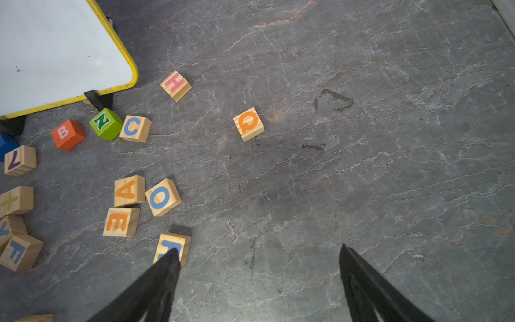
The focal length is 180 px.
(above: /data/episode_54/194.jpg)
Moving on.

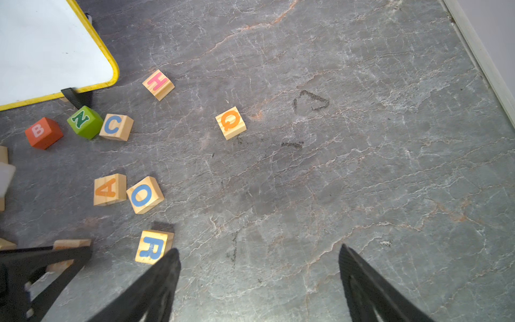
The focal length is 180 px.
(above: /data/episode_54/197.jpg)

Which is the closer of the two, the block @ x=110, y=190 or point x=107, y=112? The block @ x=110, y=190 is nearer.
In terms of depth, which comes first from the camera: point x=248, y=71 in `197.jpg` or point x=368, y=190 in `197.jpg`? Looks like point x=368, y=190 in `197.jpg`.
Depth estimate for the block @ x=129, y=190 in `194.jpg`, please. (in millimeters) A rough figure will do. It's roughly 218 millimetres from the lens.
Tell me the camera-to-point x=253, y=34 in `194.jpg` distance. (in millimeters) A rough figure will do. 281 millimetres.
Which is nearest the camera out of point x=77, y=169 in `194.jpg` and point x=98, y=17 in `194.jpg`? Pretty sure it's point x=98, y=17 in `194.jpg`.
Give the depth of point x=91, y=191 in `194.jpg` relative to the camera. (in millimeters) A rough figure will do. The camera is 240 millimetres from point x=91, y=191 in `194.jpg`.
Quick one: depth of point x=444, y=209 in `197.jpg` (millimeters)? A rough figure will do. About 203 millimetres.
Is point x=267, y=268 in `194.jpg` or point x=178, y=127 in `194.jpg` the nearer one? Pretty sure it's point x=267, y=268 in `194.jpg`.
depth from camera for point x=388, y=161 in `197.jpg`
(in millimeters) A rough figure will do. 222 millimetres or so.
